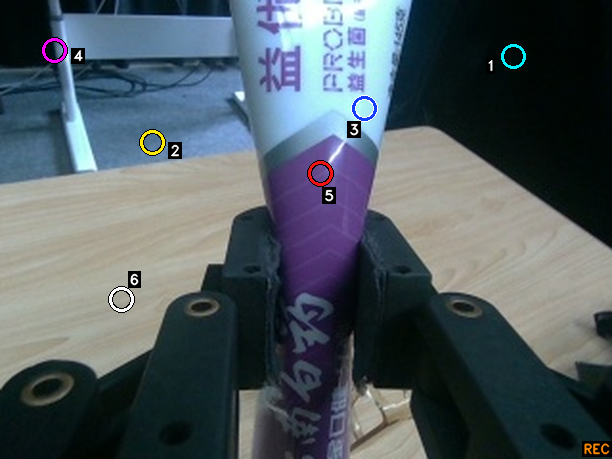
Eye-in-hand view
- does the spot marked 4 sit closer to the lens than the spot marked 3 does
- no
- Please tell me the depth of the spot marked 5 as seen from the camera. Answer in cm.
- 8.3 cm
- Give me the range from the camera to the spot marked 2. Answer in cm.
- 152.1 cm
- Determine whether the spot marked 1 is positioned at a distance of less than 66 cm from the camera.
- no
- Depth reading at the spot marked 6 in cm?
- 31.0 cm
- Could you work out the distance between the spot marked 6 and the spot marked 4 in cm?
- 138.5 cm
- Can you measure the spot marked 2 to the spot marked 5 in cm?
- 158.4 cm
